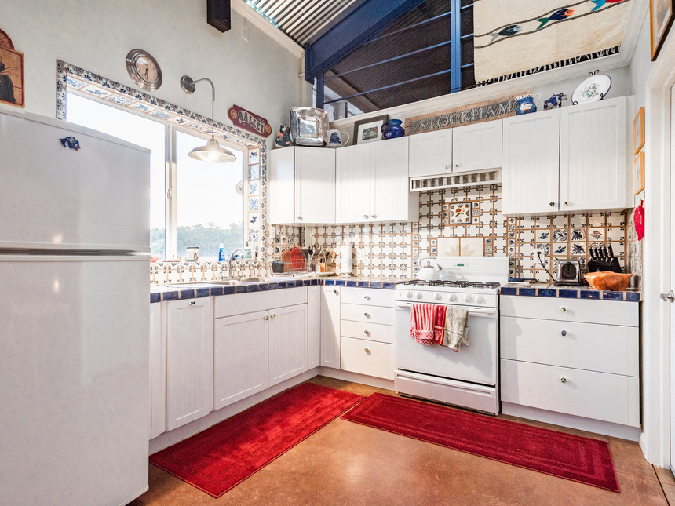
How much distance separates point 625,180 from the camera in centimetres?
274

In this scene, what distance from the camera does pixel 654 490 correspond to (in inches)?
77.6

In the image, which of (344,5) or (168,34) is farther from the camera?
(344,5)

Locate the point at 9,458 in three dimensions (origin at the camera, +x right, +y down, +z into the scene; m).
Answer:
(-1.10, 0.69, 1.28)

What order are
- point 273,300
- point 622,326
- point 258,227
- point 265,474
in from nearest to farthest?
point 265,474, point 622,326, point 273,300, point 258,227

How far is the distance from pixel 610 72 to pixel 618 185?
3.07 feet

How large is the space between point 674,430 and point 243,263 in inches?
119

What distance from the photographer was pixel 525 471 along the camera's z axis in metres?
2.12

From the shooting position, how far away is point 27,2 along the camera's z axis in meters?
2.05

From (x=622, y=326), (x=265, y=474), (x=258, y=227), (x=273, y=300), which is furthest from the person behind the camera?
(x=258, y=227)

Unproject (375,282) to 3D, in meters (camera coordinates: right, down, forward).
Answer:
(0.30, 0.24, 3.28)

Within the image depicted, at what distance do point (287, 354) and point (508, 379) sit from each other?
1.62 metres

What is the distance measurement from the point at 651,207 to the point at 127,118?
327cm

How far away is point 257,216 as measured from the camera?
3788 mm

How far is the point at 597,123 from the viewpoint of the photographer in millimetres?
2816

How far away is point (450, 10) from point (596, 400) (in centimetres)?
349

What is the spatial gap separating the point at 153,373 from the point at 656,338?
2.70 meters

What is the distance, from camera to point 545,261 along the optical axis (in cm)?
323

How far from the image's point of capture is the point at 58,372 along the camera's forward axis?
142 cm

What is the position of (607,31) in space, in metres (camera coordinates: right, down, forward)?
(1.87, -1.54, 2.89)

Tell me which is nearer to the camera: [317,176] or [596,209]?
[596,209]

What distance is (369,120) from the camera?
4029mm

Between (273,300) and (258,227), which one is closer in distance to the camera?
(273,300)
